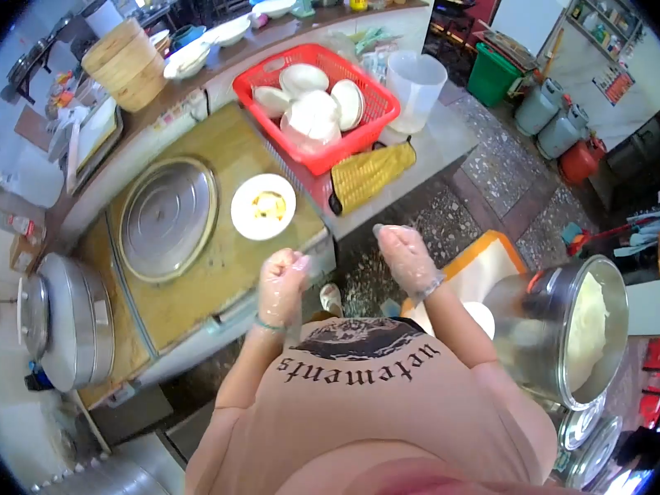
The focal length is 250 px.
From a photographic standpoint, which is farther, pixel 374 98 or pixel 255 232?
pixel 374 98

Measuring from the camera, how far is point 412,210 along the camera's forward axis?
1515mm

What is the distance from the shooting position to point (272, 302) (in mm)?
320

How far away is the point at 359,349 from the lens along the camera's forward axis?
11.64 inches

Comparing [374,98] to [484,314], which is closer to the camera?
[484,314]

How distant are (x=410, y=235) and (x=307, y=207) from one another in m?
0.39

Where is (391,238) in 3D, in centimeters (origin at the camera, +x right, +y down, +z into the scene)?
(8.4, -1.3, 34.3)

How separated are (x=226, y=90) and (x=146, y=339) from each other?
3.086ft

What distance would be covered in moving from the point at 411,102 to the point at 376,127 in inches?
5.71

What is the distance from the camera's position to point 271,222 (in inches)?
26.04

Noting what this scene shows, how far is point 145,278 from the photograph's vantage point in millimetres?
641

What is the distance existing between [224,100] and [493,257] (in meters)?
1.20

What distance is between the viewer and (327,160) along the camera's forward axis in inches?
31.10

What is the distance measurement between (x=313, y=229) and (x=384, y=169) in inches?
12.45

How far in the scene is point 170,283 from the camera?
642 millimetres

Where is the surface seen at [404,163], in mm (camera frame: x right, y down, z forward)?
(245, -276, 777)

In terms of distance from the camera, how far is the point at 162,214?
65.8 cm

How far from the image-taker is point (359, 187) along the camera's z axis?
2.524 ft

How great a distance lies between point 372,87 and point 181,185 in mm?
686

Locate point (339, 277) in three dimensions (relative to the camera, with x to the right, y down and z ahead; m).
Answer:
(0.057, 0.175, 1.473)

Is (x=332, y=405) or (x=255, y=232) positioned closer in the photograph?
(x=332, y=405)
